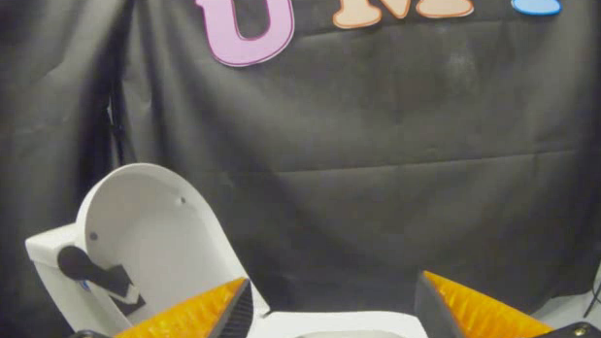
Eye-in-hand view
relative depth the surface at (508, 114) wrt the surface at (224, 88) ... -5.7 inches
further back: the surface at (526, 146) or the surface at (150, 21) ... the surface at (150, 21)
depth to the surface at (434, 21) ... 22.8 inches
